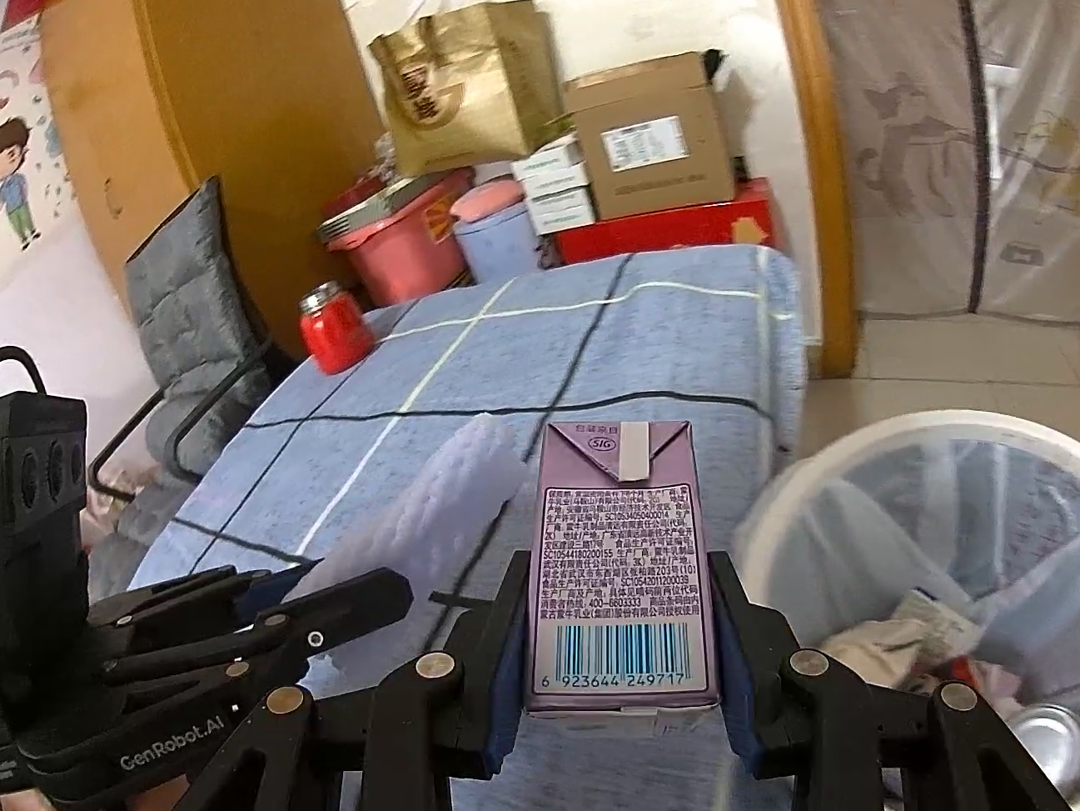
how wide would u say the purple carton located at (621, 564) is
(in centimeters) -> About 3.5 centimeters.
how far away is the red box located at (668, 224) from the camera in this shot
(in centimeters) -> About 83.4 centimeters.
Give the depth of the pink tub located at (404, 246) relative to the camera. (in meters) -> About 0.895 meters.
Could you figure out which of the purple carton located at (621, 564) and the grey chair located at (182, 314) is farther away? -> The grey chair.
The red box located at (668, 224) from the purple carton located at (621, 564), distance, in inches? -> About 33.0 inches.
